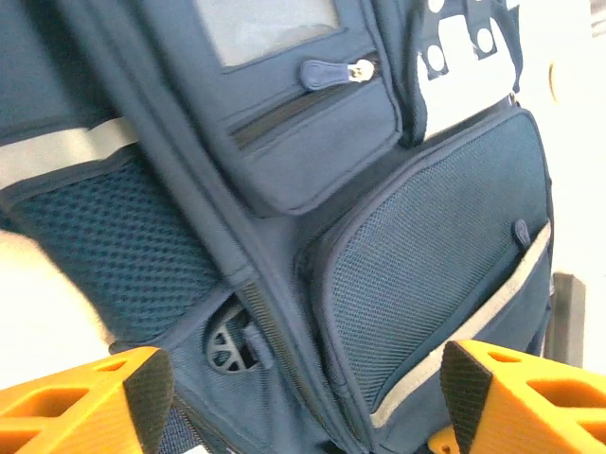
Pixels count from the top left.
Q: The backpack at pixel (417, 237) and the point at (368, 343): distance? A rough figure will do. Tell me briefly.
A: Close to 65 mm.
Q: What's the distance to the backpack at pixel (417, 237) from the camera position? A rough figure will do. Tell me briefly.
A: About 208 mm from the camera.
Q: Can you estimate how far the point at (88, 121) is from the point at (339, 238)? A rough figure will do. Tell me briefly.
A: My estimate is 109 mm.
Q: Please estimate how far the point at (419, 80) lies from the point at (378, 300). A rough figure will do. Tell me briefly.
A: My estimate is 129 mm.
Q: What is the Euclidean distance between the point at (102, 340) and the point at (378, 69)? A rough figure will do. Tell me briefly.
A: Estimated: 189 mm.
